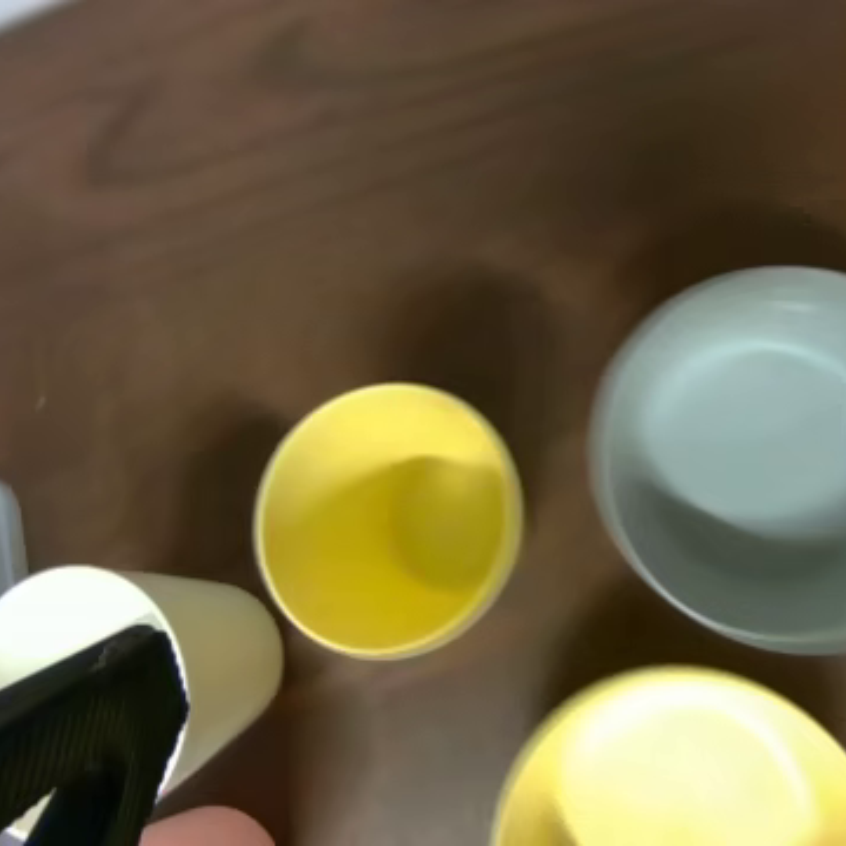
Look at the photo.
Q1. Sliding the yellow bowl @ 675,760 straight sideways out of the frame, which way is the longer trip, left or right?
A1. left

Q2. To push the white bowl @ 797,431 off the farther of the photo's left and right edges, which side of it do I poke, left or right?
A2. right

